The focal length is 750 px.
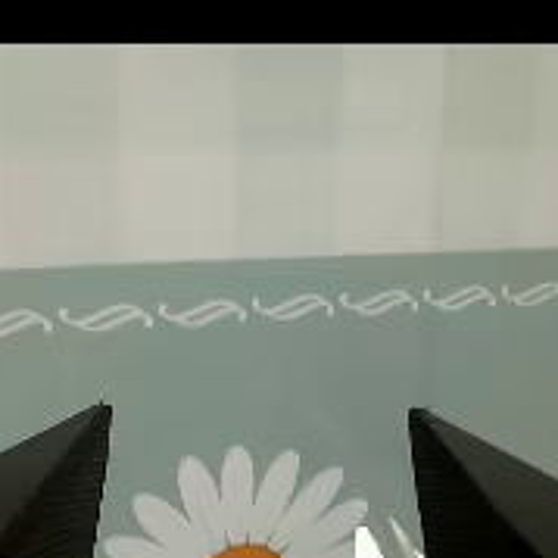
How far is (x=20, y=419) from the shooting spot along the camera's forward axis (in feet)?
0.869

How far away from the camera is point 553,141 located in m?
0.302

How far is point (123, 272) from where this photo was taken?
0.265 meters

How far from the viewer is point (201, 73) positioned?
0.258 metres

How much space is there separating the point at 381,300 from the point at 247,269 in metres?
0.056

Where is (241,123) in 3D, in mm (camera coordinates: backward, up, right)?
(-266, 55, -13)

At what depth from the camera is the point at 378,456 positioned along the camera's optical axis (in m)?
0.309

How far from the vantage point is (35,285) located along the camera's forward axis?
0.257 meters

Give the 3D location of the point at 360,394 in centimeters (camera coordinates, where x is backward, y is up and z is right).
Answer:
(-30.1, -4.7, 3.3)

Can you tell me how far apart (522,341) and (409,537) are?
3.84 inches

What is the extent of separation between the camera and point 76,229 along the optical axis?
0.258 m

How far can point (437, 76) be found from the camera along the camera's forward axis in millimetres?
283

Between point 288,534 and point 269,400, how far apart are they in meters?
0.059

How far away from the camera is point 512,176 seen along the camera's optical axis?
0.301 metres

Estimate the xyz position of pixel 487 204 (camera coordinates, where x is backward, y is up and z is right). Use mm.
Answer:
(-300, 30, 83)

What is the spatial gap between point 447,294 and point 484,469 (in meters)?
0.213

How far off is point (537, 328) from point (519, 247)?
0.037m
